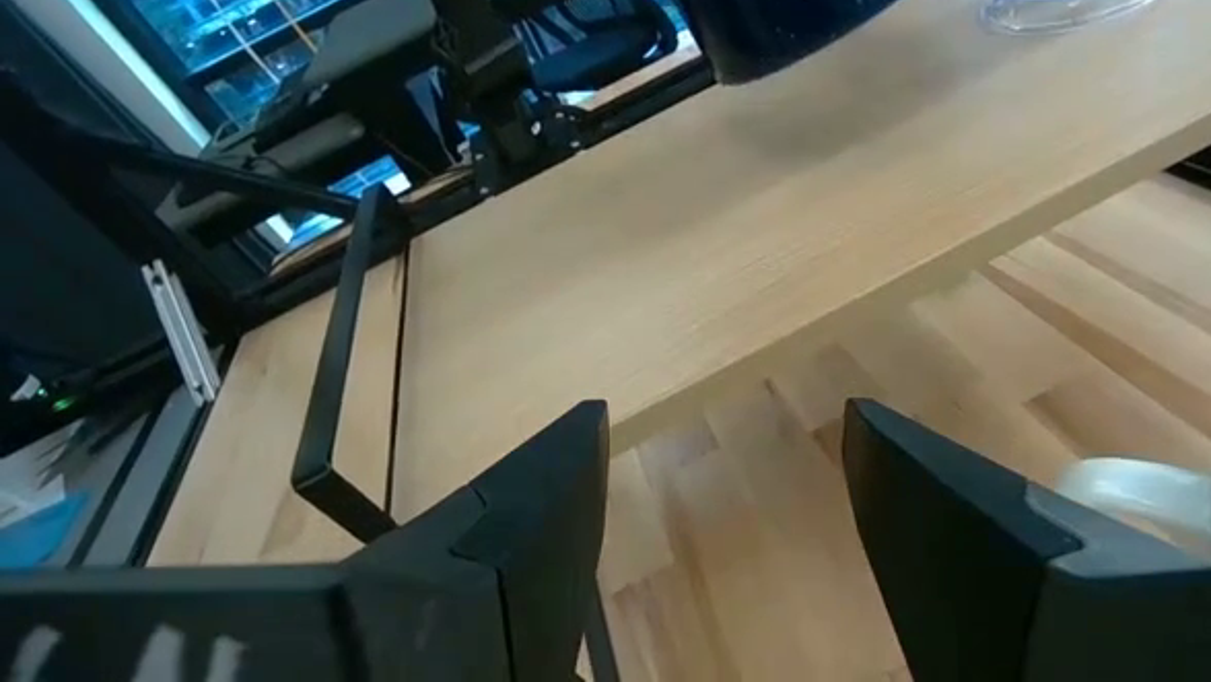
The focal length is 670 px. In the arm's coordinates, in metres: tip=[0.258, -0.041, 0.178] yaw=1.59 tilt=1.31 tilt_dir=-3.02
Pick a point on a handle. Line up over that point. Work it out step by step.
Handle: at (1156, 493)
Where the gripper would land: below the picture
Gap right in the picture ≈ 0.084 m
Gap up in the picture ≈ 0.029 m
Picture right, in the arm's axes = (cos(yaw), sin(yaw)) = (cos(1.59), sin(1.59)) = (-0.019, 1.000)
Picture up, in the arm's axes = (-sin(yaw), cos(yaw)) = (-1.000, -0.019)
Move = gap right · picture right + gap up · picture up = 0.084 · (-0.019, 1.000) + 0.029 · (-1.000, -0.019) = (-0.031, 0.083) m
Goal = tip + move = (0.258, -0.041) + (-0.031, 0.083) = (0.227, 0.042) m
Length of the move = √((-0.031)² + 0.083²) = 0.089 m
Lined up before the move (within 0.02 m)? 0.089 ≥ 0.02, so no
